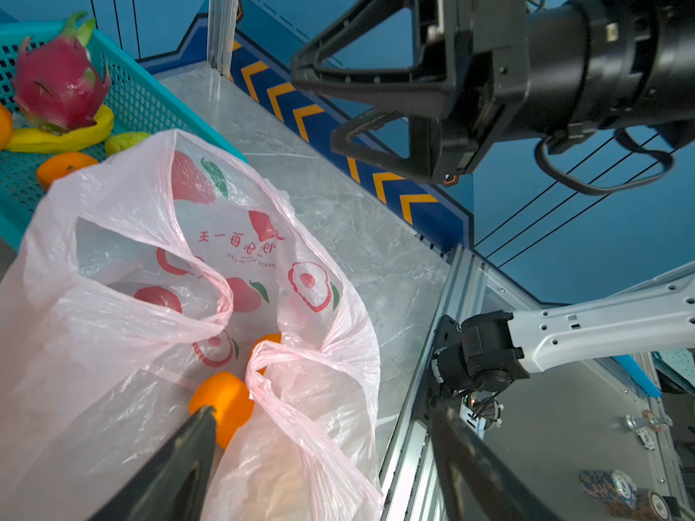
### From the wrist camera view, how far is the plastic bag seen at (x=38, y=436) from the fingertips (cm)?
I'd put it at 14.0 centimeters.

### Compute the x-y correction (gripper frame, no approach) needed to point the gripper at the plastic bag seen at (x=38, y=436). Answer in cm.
The gripper should go 13.1 centimeters to the left and 4.2 centimeters down.

